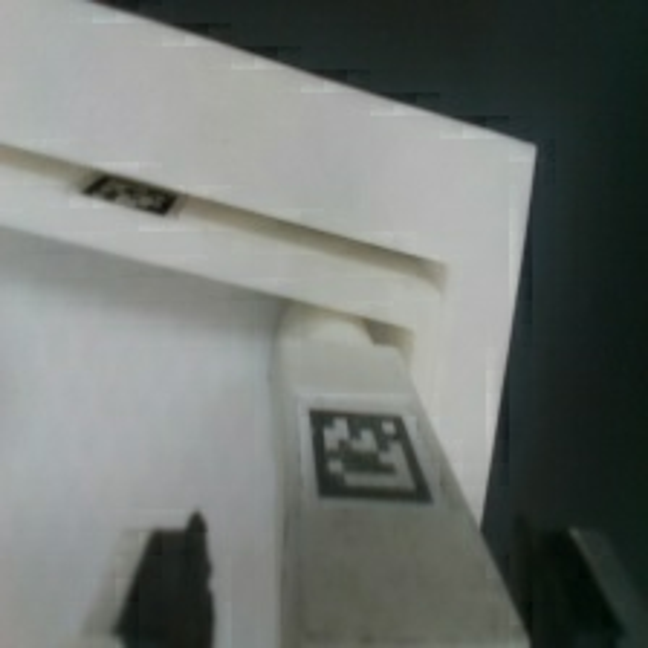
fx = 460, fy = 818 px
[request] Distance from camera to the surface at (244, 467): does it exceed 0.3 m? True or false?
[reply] False
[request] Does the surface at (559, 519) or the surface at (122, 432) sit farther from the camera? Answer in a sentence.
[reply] Between the surface at (559, 519) and the surface at (122, 432), the object deeper in the scene is the surface at (559, 519).
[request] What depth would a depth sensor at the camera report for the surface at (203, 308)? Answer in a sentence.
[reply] Along the camera's viewing axis, the surface at (203, 308) is 0.136 m out.
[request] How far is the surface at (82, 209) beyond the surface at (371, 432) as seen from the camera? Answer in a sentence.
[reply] Taking the surface at (371, 432) as the reference, the surface at (82, 209) is farther away by 0.021 m.
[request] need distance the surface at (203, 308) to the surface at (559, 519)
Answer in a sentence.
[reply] A straight line from the surface at (203, 308) to the surface at (559, 519) would be 0.132 m long.
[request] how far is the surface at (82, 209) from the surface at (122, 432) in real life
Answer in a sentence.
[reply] The estimated distance from the surface at (82, 209) to the surface at (122, 432) is 0.050 m.
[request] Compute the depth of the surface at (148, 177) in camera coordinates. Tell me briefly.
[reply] The surface at (148, 177) sits 0.104 m from the camera.
